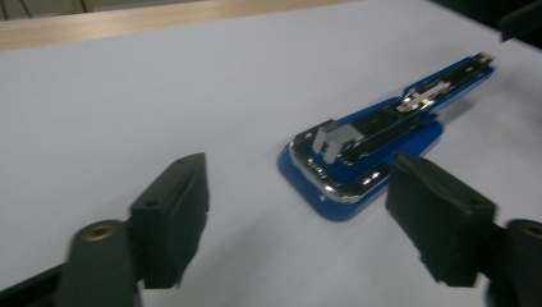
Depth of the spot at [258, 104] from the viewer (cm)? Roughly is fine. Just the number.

21

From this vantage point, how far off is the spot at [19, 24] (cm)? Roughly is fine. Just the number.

25

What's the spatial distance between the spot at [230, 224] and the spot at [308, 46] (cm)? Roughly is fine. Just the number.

22

